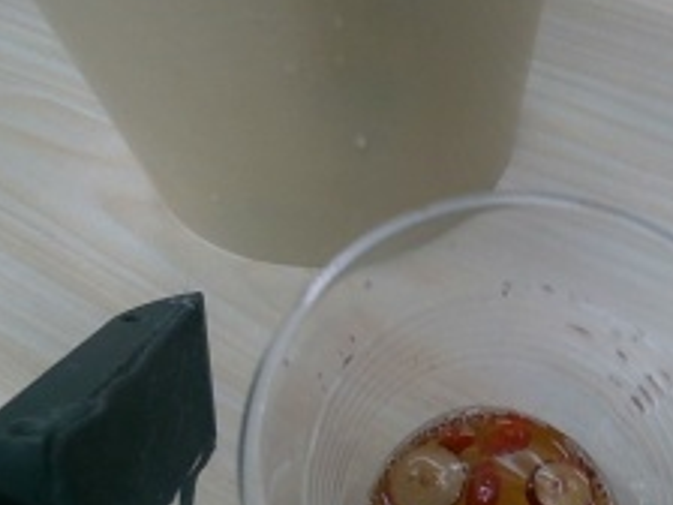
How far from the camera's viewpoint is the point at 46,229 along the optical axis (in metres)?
0.231

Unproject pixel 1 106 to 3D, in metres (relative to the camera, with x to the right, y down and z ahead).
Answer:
(-0.125, -0.055, 0.270)

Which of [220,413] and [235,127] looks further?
[220,413]

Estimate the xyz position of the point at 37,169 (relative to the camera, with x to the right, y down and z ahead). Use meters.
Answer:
(-0.103, -0.029, 0.248)

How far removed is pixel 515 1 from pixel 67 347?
15.7cm

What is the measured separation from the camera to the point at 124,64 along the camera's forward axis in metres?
0.158

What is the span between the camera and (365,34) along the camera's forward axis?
0.139 m

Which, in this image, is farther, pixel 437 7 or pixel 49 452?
pixel 437 7

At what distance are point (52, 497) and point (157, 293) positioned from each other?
15.2 cm

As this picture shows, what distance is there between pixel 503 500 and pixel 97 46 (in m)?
0.131

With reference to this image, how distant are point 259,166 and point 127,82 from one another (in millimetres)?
36

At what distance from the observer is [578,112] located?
0.236 meters

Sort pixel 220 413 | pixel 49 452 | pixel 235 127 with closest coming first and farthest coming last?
pixel 49 452 < pixel 235 127 < pixel 220 413

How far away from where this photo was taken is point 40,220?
234 millimetres

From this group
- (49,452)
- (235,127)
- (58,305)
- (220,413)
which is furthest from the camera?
(58,305)

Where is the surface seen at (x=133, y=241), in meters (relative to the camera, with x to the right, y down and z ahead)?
(-0.064, -0.003, 0.223)

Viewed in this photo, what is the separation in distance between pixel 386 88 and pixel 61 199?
135 mm

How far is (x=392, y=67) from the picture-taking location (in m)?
0.149

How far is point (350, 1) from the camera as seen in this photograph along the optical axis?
13.1cm

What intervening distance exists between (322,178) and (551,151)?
3.76 inches

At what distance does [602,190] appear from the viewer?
213mm

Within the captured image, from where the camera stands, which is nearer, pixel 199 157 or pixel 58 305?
pixel 199 157

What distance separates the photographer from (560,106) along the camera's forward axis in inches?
9.41
